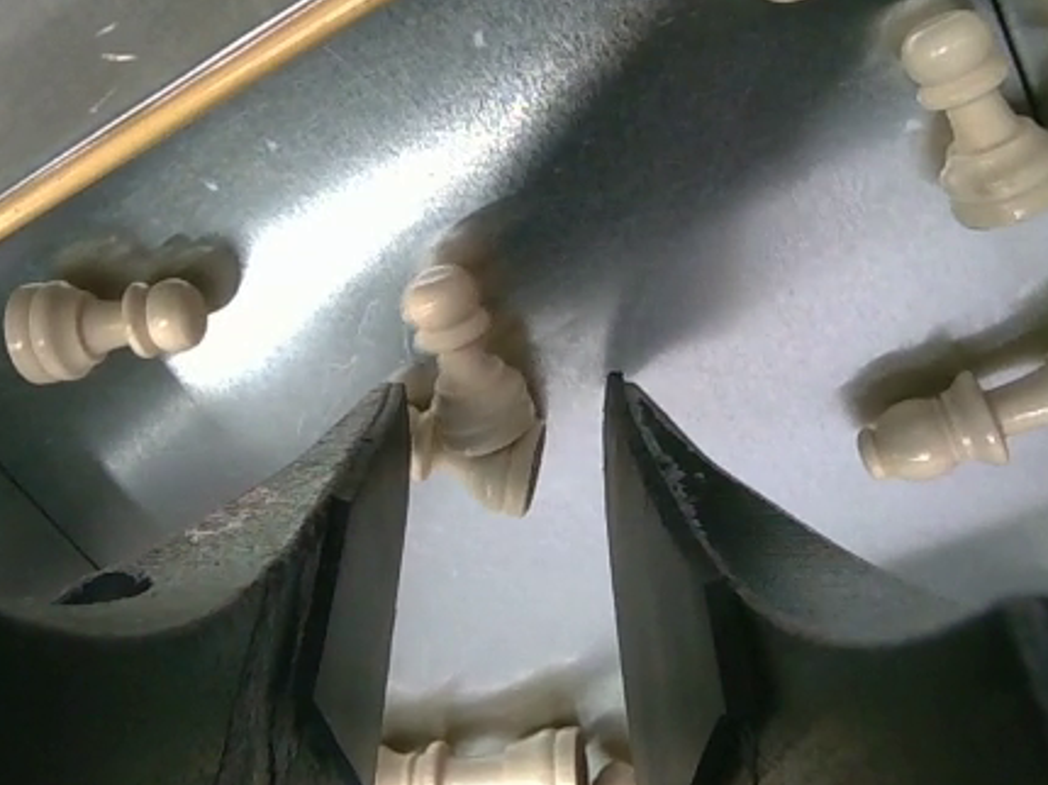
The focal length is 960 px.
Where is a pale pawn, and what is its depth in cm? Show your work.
Position in the image: (62, 327)
Edge pixels: (7, 337), (207, 312)
Apparent size = √((207 - 7)² + (337 - 312)²) = 202 px
Real size ≈ 2.9 cm
Distance = focal length · real size / apparent size = 960 · 2.9 / 202 = 13.8 cm
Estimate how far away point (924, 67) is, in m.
0.12
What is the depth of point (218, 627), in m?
0.06
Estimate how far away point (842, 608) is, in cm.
6.8
